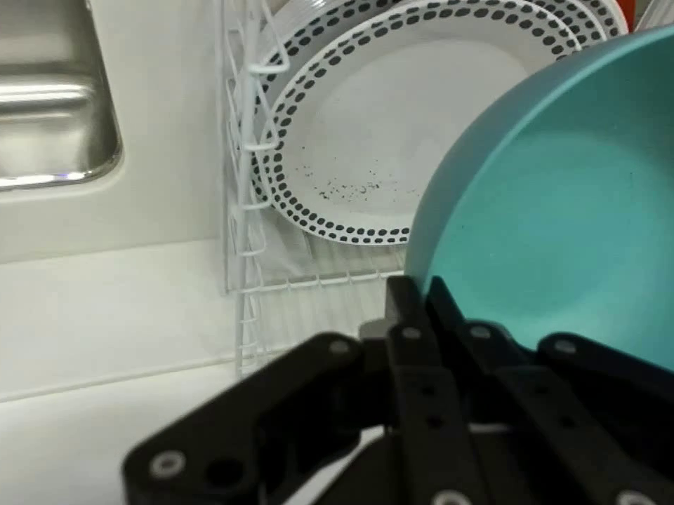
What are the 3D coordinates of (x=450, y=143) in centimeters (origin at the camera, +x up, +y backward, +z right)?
(9.2, -43.8, 9.5)

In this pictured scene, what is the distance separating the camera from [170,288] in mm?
552

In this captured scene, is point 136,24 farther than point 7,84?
No

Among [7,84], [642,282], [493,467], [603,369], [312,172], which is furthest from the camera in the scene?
[7,84]

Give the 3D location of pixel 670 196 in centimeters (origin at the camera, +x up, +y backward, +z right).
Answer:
(2.3, -21.3, 13.4)

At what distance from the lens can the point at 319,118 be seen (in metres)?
0.385

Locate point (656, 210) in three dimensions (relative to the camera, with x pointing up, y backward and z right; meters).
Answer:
(0.017, -0.217, 0.131)

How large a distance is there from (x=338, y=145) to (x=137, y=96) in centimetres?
17.5

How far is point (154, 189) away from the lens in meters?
0.516

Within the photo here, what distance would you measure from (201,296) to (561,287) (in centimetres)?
40.7

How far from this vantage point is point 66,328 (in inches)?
19.85

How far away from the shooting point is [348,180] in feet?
1.489

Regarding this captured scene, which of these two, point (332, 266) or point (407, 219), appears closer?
point (407, 219)

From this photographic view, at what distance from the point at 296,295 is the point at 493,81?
0.971 feet

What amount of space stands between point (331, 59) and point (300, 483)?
0.941 feet

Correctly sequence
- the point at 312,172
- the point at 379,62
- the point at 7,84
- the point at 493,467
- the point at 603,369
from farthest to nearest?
the point at 7,84
the point at 312,172
the point at 379,62
the point at 603,369
the point at 493,467

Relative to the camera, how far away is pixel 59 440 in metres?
0.443

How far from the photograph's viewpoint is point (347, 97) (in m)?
0.375

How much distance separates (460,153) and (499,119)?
1.6cm

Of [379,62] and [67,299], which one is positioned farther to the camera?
[67,299]

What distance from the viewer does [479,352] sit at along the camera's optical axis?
12.0cm

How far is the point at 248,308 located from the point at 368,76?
28.4 cm

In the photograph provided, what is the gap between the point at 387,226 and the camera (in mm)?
518
